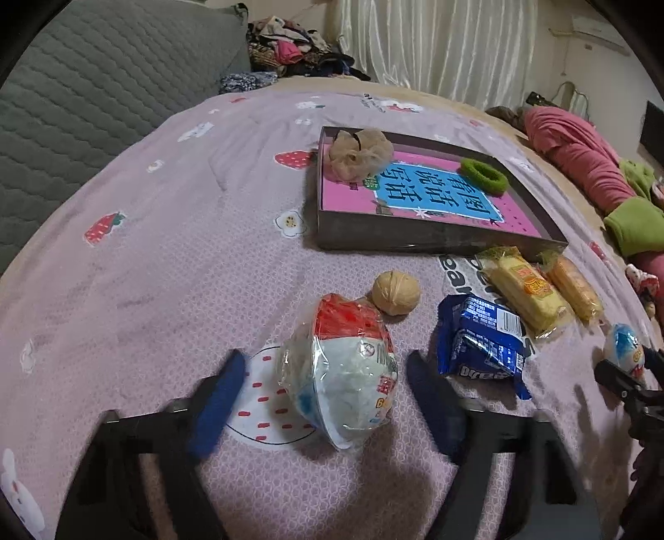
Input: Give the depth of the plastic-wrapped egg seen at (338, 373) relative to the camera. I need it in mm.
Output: 93
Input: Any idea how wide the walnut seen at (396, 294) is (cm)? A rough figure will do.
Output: 3
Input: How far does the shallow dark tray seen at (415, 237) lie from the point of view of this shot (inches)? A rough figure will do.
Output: 8
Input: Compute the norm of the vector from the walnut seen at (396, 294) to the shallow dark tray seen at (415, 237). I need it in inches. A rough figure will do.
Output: 3
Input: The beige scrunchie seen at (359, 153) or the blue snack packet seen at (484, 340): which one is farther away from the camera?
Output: beige scrunchie
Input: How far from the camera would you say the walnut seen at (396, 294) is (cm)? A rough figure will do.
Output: 16
